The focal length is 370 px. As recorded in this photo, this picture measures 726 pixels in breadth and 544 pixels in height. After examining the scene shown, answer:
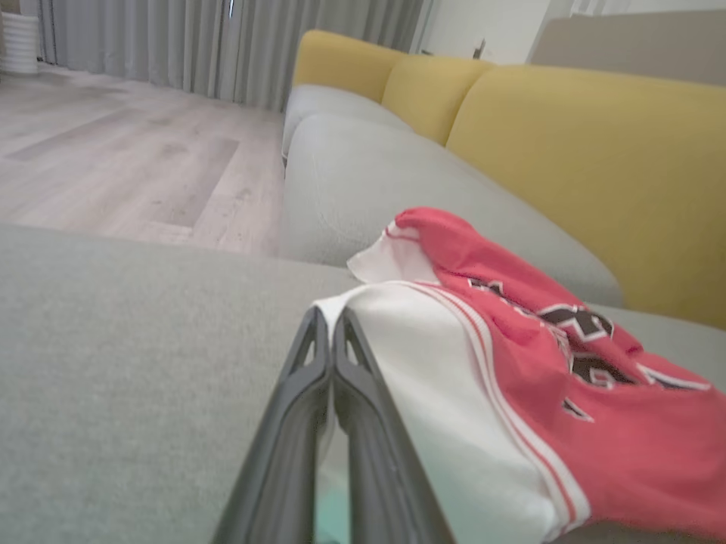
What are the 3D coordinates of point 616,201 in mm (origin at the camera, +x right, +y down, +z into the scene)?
(490, -137, 759)

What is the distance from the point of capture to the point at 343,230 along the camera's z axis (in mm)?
531

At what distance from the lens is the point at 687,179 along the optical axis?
2.115 ft

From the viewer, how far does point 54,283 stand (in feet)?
0.717

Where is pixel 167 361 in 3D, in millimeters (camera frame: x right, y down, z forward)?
(-104, 48, 185)

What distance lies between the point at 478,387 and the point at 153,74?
3.755 meters

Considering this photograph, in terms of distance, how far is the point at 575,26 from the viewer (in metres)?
1.426

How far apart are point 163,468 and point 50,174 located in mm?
1442

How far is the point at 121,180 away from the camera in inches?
48.59

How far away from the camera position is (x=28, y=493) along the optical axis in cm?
11.5

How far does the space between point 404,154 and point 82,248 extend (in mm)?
788

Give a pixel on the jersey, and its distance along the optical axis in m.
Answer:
(525, 394), 0.156 m

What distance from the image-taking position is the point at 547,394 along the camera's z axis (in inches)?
6.38

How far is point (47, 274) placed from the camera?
226 mm

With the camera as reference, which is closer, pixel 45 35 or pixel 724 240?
pixel 724 240

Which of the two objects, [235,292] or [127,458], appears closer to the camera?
[127,458]

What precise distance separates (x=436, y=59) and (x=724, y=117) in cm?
150.2

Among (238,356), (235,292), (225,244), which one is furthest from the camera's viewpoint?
(225,244)
